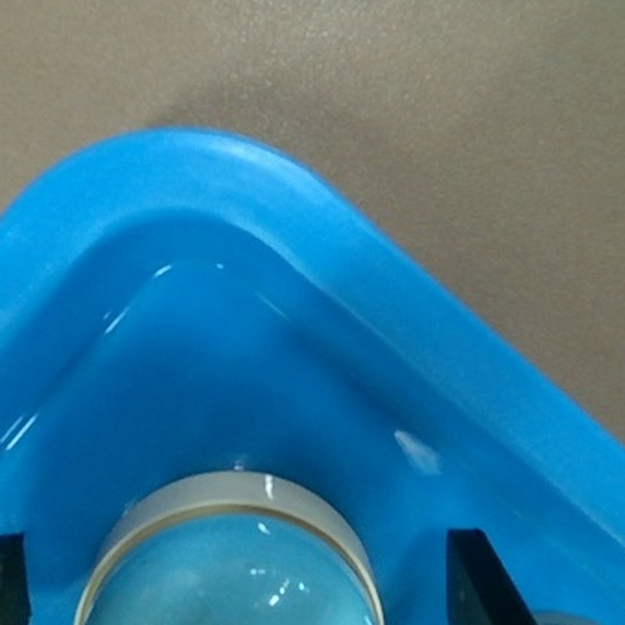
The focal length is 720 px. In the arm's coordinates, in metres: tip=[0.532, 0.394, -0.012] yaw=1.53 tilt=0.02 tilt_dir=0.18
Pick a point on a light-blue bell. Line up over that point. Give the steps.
Light-blue bell: pixel (225, 614)
Where the gripper would land: (237, 544)
Error right in the picture ≈ 0.000 m
Error up in the picture ≈ 0.008 m, ignoring height (the point only appears below the landing spot because of the viewpoint)
Picture right, in the arm's axes = (cos(yaw), sin(yaw)) = (cos(1.53), sin(1.53)) = (0.041, 0.999)
Picture up, in the arm's axes = (-sin(yaw), cos(yaw)) = (-0.999, 0.041)
Move = error right · picture right + error up · picture up = 0.000 · (0.041, 0.999) + 0.008 · (-0.999, 0.041) = (-0.008, 0.000) m
Target = tip + move = (0.532, 0.394) + (-0.008, 0.000) = (0.524, 0.394) m
Distance to move = √((-0.008)² + 0.000²) = 0.008 m
Already lined up (within 0.02 m)? 0.008 < 0.02, so yes
